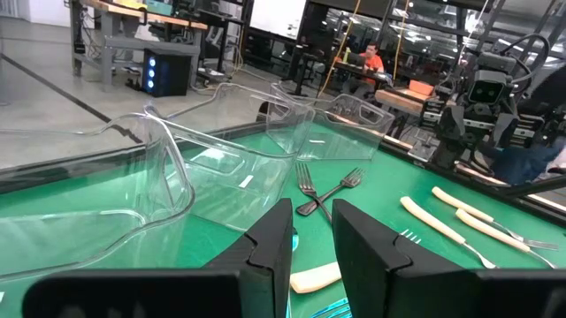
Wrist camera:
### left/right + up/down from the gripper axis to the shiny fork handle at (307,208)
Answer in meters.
You'd move 0.019 meters right and 0.140 meters down.

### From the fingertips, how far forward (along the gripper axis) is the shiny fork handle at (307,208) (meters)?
About 0.255 meters along the axis.

